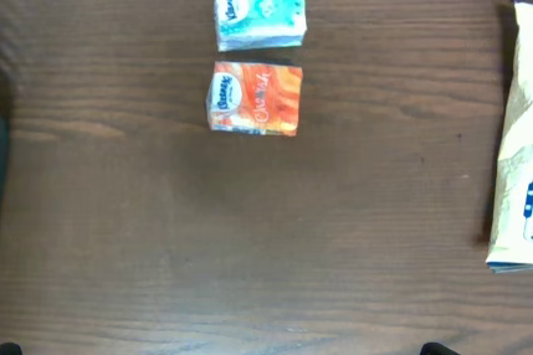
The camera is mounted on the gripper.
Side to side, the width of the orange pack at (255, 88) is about 7.3 cm.
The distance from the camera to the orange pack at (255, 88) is 32.8 cm.
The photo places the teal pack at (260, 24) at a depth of 33.2 cm.
